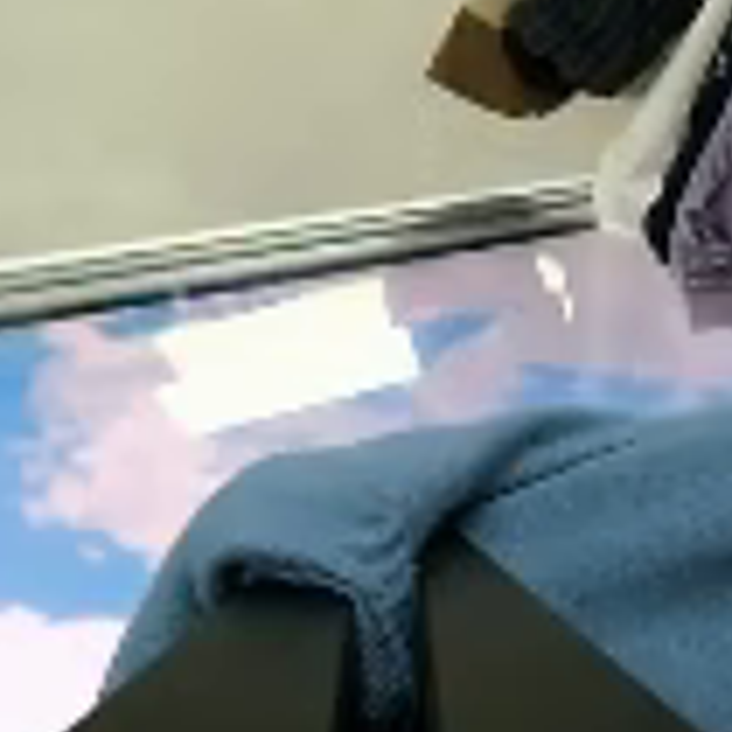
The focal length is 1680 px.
### Camera distance of the point at (x=122, y=303)? No need to be exact.
1112mm

### camera to the point at (x=651, y=324) distance pls
No need to be exact.
1193mm

### Camera-to-point at (x=324, y=108) range? No need to be exact.
1275mm

### Give me the direct distance from the point at (x=366, y=310) to the point at (x=156, y=94). No need to be exact.
233mm

### What's the camera depth reading for the point at (x=101, y=400)? No need to be exact.
1048mm

